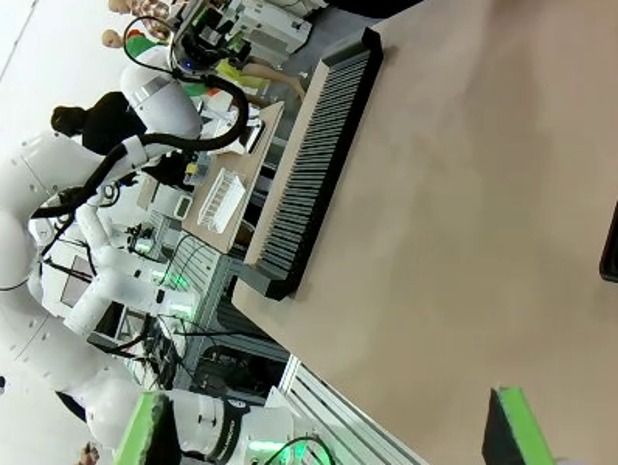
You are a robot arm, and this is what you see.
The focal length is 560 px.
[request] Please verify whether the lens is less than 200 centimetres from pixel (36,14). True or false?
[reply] False.
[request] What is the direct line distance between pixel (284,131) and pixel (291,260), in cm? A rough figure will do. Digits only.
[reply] 128
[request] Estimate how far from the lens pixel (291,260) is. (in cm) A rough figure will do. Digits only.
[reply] 90
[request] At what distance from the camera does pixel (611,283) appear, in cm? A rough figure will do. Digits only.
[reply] 38
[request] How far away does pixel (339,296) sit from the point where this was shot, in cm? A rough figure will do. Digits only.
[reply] 76
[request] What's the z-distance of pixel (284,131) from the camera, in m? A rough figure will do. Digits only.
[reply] 2.10
